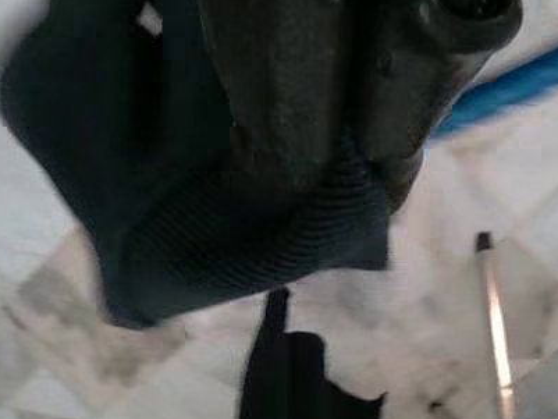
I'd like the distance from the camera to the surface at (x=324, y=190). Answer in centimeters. 7.8
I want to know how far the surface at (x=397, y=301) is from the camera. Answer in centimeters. 100.8
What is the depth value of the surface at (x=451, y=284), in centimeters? 99.4
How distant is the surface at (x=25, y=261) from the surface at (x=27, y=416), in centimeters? 41.8
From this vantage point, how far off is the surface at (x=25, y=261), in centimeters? 100.3
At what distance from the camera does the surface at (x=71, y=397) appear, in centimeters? 117.2
